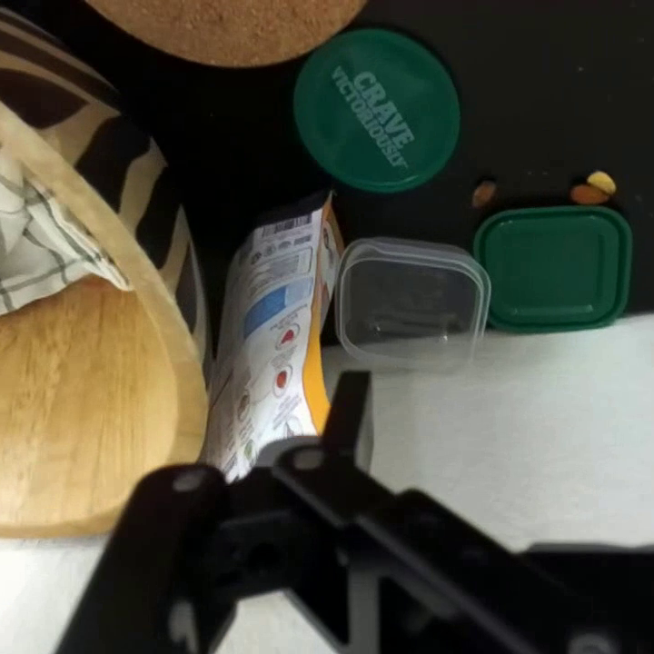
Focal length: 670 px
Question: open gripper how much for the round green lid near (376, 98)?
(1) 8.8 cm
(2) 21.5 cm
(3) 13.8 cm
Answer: (1)

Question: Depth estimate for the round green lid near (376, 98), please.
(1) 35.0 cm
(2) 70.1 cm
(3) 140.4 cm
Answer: (1)

